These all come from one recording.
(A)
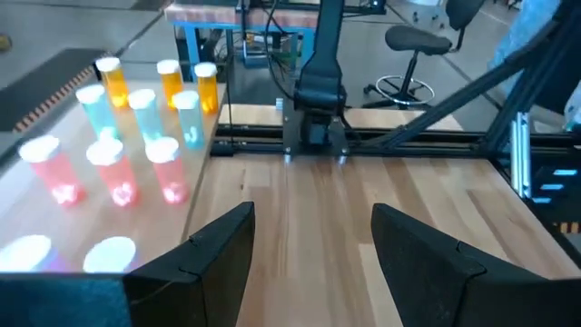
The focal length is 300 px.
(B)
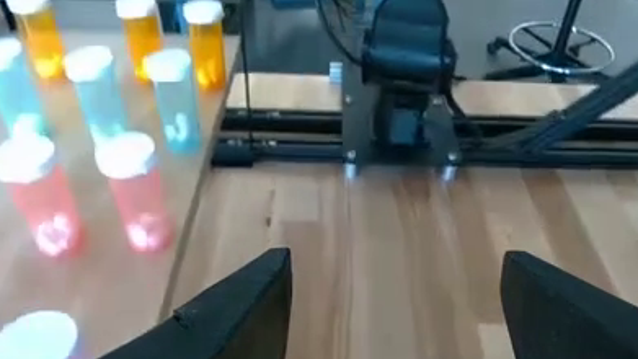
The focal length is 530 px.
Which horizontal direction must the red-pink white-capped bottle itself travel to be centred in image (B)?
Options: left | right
right
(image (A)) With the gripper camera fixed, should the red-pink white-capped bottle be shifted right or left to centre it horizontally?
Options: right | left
right
